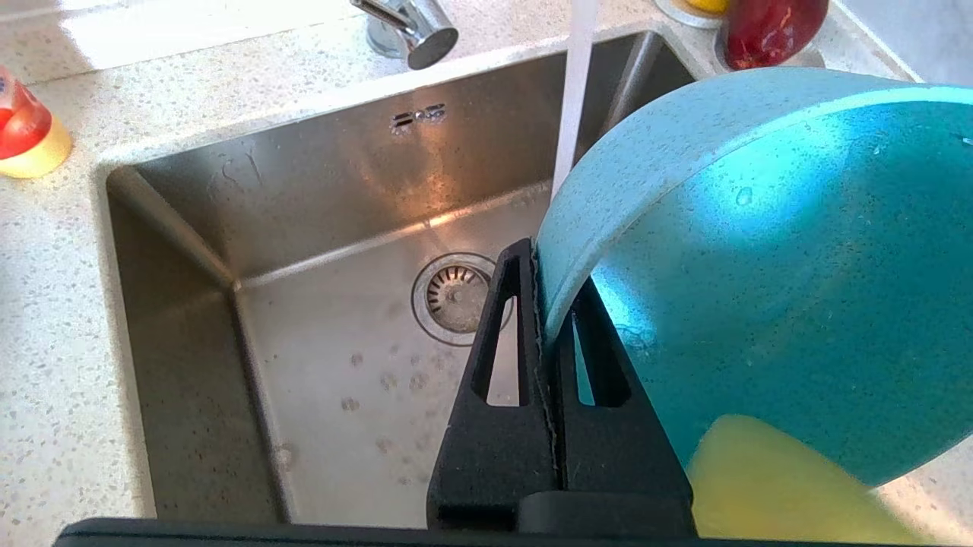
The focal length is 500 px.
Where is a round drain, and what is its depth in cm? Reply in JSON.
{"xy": [451, 287], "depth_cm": 58.0}
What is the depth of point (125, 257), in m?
0.357
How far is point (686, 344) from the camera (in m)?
0.189
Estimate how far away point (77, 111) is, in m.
0.382
